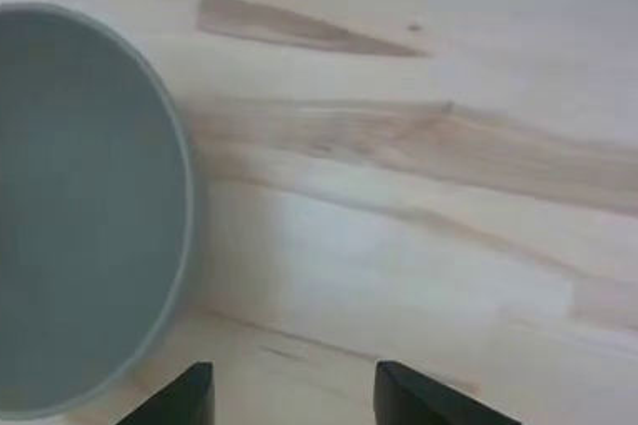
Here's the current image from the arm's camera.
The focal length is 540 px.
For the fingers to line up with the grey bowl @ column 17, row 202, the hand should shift 11 cm left.
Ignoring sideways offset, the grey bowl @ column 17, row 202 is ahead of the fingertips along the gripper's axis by 14 cm.
